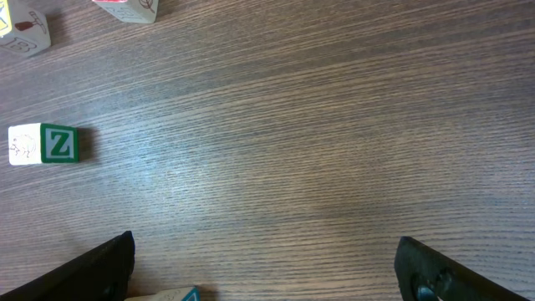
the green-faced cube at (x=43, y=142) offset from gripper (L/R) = 6.4 inches left
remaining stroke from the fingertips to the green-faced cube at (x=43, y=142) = 4.2 inches
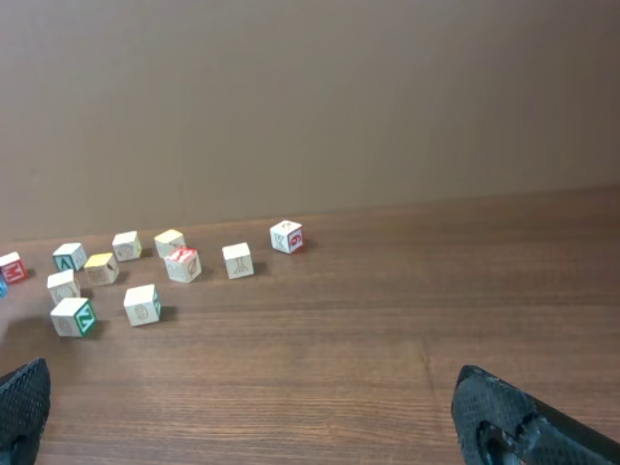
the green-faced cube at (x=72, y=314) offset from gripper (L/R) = 7.2 inches left
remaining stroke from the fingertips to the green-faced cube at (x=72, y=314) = 11.0 inches
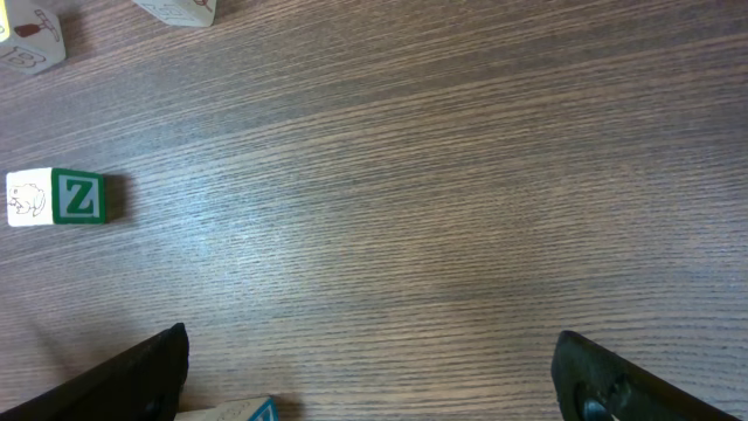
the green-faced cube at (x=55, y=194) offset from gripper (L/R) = 6.4 inches left
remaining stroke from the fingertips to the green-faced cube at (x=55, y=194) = 4.2 inches
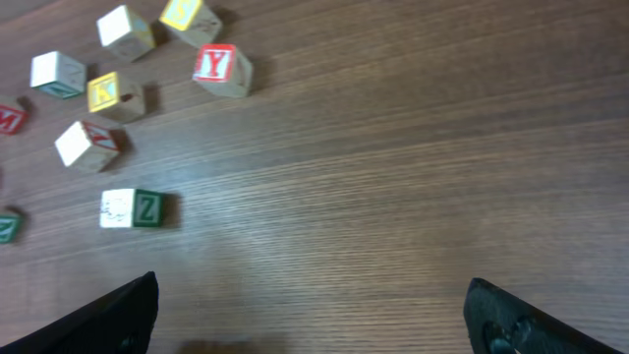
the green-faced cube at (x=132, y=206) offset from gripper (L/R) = 5.3 inches left
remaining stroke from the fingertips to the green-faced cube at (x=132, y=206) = 5.3 inches
